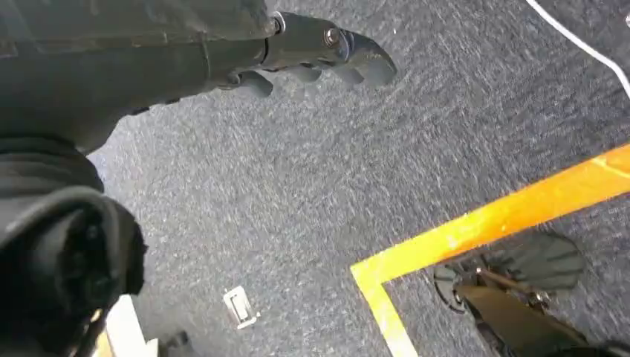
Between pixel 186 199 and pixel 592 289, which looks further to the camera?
pixel 186 199

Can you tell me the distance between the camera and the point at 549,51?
1.617 feet

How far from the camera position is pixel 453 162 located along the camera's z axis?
592 mm

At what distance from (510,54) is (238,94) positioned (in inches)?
26.11

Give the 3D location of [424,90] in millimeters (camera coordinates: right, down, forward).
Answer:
(200, -172, 608)

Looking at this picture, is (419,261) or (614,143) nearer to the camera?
(614,143)

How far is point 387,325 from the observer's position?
2.323 feet

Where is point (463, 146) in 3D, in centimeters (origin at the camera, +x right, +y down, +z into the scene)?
(26.2, -6.2, 57.8)

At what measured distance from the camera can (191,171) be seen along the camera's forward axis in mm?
1056

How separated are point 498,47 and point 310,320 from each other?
0.746 meters

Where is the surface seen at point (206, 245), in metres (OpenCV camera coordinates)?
(-0.383, 0.220, 1.064)

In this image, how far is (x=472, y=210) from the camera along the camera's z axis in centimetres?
58.0

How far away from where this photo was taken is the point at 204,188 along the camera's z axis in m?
1.029

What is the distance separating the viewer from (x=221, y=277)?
3.391 ft

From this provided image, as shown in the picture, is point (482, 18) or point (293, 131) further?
point (293, 131)

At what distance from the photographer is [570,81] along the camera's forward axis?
481 mm

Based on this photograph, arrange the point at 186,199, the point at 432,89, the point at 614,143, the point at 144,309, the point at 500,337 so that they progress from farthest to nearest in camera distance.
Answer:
the point at 144,309 → the point at 186,199 → the point at 432,89 → the point at 614,143 → the point at 500,337

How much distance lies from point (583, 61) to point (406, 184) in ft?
1.107

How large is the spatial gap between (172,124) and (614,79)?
113.0 cm

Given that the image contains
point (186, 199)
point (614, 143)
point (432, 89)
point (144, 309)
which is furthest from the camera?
point (144, 309)

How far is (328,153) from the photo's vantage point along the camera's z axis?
0.750m

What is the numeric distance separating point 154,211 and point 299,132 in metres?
0.774

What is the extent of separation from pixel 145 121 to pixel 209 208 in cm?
46.2
